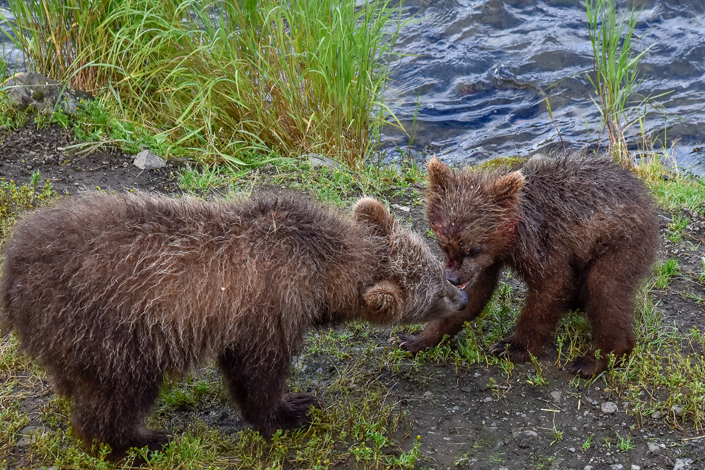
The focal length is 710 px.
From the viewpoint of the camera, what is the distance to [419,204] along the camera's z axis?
735cm

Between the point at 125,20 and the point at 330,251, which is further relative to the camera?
the point at 125,20

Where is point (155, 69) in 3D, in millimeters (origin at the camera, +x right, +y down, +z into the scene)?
(-2278, -1909, 8251)

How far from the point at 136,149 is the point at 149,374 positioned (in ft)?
14.4

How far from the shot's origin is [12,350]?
197 inches

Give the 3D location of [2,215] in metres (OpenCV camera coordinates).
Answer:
(-3.13, -0.17, 6.36)

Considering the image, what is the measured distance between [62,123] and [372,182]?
11.4ft

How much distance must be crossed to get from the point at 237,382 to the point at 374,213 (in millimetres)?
1375

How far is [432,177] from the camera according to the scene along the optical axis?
16.5 ft

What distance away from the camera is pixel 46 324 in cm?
369

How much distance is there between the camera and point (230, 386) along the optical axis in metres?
4.32

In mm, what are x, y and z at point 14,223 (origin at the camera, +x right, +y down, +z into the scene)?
(-2936, -98, 6195)

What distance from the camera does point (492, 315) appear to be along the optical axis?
5827 millimetres

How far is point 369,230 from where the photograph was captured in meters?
4.61

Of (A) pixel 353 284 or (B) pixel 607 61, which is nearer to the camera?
(A) pixel 353 284

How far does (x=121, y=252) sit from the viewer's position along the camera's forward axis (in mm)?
3803

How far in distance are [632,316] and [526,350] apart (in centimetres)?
78

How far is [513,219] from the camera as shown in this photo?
4.85 m

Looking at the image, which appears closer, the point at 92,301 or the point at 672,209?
the point at 92,301

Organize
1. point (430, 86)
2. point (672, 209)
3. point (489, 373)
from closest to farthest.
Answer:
point (489, 373), point (672, 209), point (430, 86)

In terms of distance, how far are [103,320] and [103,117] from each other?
475 centimetres

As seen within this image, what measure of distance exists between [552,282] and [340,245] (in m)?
1.61

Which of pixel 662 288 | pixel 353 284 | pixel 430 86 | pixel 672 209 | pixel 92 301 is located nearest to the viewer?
pixel 92 301
